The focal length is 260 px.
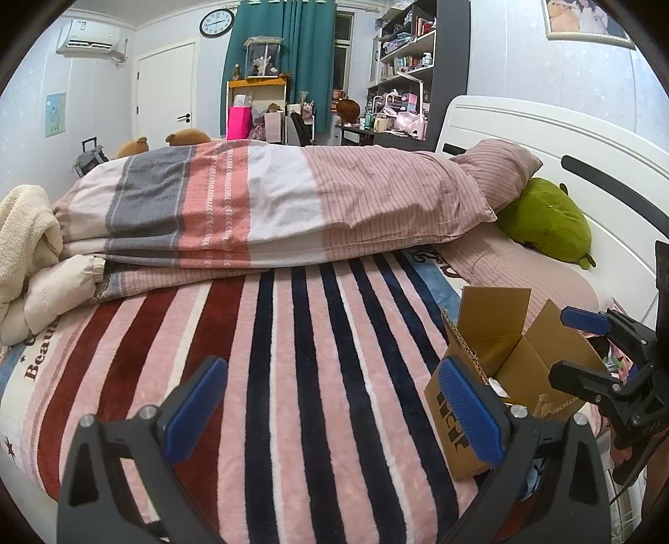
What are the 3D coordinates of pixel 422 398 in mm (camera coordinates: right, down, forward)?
(130, 168, 333)

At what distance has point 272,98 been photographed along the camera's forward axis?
214.9 centimetres

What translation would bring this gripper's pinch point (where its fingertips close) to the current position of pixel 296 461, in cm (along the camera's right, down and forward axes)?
(-4.4, 17.6, 11.7)

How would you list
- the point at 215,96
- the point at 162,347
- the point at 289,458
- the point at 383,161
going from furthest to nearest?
the point at 215,96 → the point at 383,161 → the point at 162,347 → the point at 289,458

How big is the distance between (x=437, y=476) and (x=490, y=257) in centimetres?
51.2

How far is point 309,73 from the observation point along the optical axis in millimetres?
2038

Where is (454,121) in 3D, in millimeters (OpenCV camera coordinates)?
(684, -912, 1115)

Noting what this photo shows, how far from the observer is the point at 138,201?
44.3cm

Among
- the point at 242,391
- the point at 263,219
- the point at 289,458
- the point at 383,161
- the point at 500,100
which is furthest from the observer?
the point at 500,100

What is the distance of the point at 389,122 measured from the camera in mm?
1400

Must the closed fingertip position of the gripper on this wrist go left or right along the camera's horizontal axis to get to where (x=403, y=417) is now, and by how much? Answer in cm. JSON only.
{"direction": "right", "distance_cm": 9.6}

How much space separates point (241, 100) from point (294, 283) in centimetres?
242.5

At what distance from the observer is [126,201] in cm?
43.1

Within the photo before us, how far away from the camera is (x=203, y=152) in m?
0.54

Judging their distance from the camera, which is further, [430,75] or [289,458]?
[430,75]

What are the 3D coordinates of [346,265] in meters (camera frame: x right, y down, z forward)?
(0.031, -0.043, 0.620)

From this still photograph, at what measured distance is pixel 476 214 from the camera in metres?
0.52

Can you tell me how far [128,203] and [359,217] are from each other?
54.7 centimetres

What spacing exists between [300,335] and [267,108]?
8.874ft

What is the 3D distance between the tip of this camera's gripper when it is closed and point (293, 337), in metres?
0.30

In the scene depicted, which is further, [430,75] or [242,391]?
[430,75]

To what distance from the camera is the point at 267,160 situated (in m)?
0.58

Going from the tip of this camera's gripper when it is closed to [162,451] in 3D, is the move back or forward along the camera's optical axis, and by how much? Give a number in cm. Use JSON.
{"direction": "back", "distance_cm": 8.2}

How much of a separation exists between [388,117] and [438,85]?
422 mm

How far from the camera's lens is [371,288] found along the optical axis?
0.55 m

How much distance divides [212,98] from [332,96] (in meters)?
1.36

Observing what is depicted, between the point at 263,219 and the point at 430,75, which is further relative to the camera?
the point at 430,75
